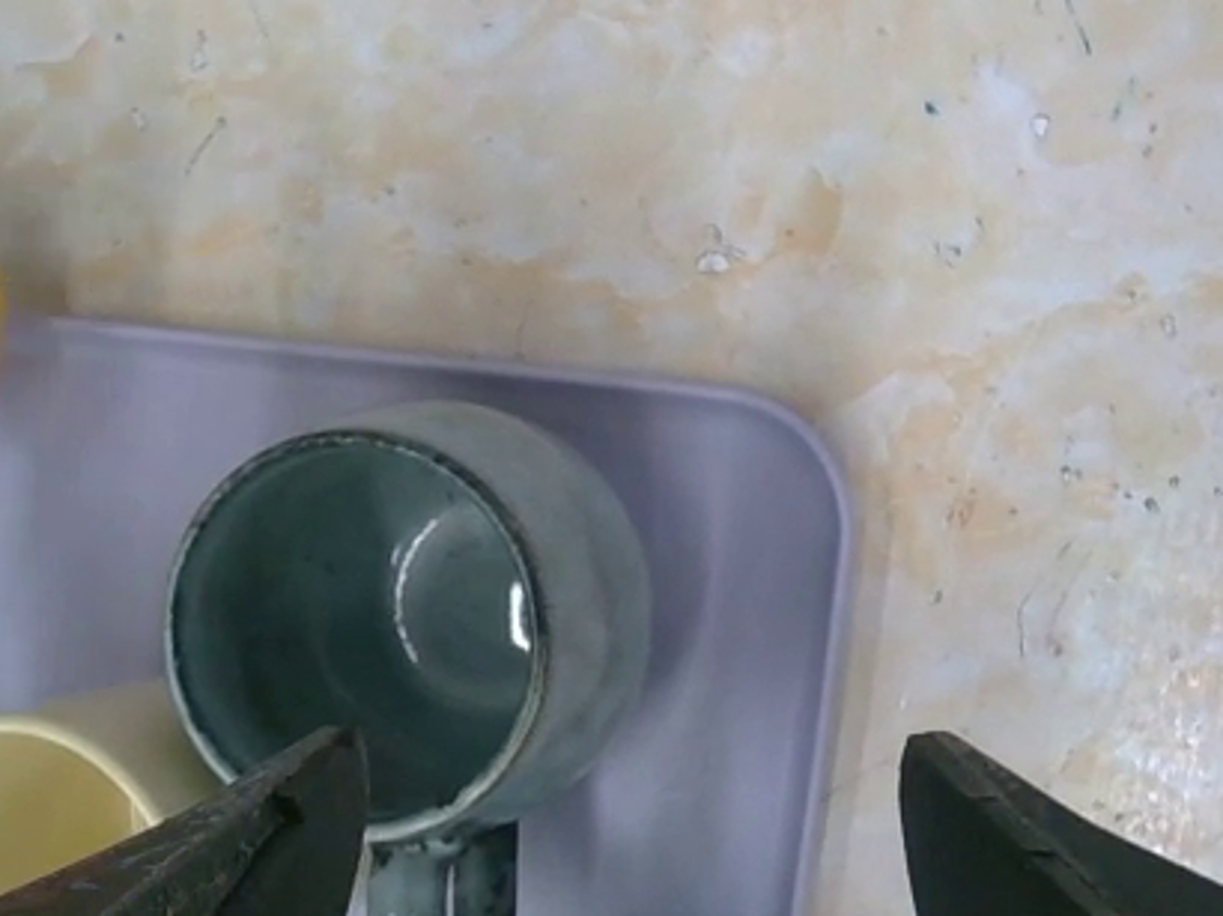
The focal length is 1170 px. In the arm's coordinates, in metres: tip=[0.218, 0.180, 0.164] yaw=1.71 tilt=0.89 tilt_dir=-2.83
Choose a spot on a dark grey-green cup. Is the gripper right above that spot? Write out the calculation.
Dark grey-green cup: pixel (419, 577)
Going straight down, the gripper lands at: (765, 678)
Gap right in the image ~ -0.090 m
Gap up in the image ~ 0.026 m
Image right, in the arm's axes = (cos(yaw), sin(yaw)) = (cos(1.71), sin(1.71)) = (-0.139, 0.990)
Image up, in the arm's axes = (-sin(yaw), cos(yaw)) = (-0.990, -0.139)
Move = gap right * image right + gap up * image up = -0.090 * (-0.139, 0.990) + 0.026 * (-0.990, -0.139) = (-0.013, -0.093) m
New position = tip + move = (0.218, 0.180) + (-0.013, -0.093) = (0.205, 0.087) m
Length of the move = sqrt((-0.013)**2 + (-0.093)**2) = 0.094 m
Lined up (within 0.02 m)? 0.094 >= 0.02, so no
